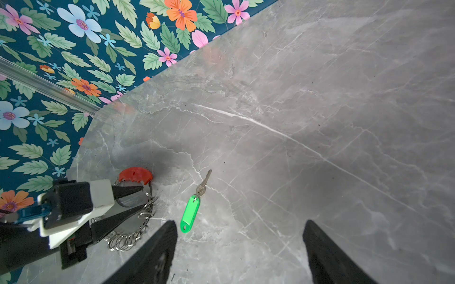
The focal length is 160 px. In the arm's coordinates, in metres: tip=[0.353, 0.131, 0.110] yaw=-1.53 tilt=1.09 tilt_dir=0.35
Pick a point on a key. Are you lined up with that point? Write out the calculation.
Key: pixel (191, 211)
Where the gripper would land if it went straight down: (284, 231)
Gap right in the image ≈ -0.130 m
Gap up in the image ≈ 0.026 m
Image right, in the arm's axes = (cos(yaw), sin(yaw)) = (cos(-1.53), sin(-1.53)) = (0.041, -0.999)
Image up, in the arm's axes = (-sin(yaw), cos(yaw)) = (0.999, 0.041)
Move = gap right × image right + gap up × image up = -0.130 × (0.041, -0.999) + 0.026 × (0.999, 0.041) = (0.021, 0.131) m
Target = tip + move = (0.353, 0.131) + (0.021, 0.131) = (0.374, 0.262) m
Length of the move = √(0.021² + 0.131²) = 0.133 m
Lined up (within 0.02 m)? 0.133 ≥ 0.02, so no
